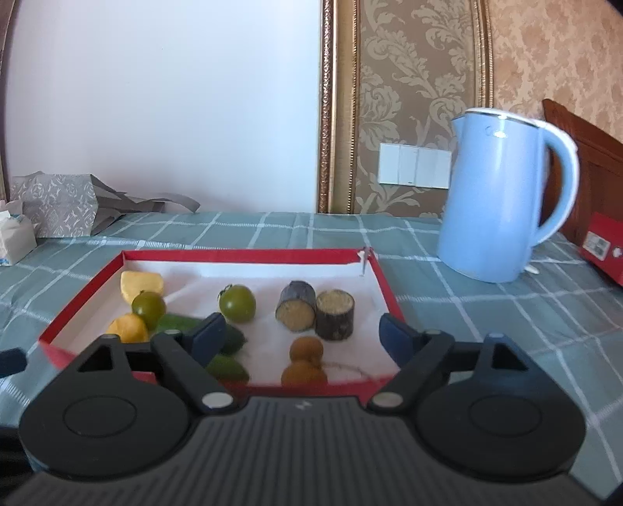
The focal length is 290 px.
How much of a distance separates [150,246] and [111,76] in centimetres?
60.3

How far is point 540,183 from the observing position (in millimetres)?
291

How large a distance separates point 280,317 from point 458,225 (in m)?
0.279

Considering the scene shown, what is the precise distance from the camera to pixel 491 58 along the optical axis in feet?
1.539

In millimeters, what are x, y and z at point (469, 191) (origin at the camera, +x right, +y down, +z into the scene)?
(227, -74, 342)

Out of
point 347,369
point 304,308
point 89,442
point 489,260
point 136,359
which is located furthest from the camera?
point 489,260

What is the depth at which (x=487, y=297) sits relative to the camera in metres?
0.306

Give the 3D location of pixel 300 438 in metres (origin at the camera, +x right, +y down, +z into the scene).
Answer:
(0.000, 0.036, 0.046)

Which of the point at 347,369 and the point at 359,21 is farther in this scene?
the point at 359,21

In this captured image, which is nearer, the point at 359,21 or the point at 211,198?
the point at 359,21

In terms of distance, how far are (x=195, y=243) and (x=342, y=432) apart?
16.72 inches

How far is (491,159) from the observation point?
0.308 m

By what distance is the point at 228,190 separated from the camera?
2.378 feet

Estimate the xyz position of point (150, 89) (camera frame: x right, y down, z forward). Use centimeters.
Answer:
(-40.3, -41.8, 61.6)

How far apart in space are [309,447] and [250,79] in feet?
2.396

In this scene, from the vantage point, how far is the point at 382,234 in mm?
476

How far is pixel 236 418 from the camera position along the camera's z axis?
0.050m

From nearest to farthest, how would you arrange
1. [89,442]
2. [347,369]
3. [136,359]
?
[89,442] → [136,359] → [347,369]

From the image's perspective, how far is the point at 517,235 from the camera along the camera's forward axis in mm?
315

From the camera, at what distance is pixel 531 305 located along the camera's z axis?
0.282m

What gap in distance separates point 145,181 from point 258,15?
538 millimetres

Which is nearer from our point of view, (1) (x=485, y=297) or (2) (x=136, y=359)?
(2) (x=136, y=359)

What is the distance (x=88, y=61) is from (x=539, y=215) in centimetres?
114.4
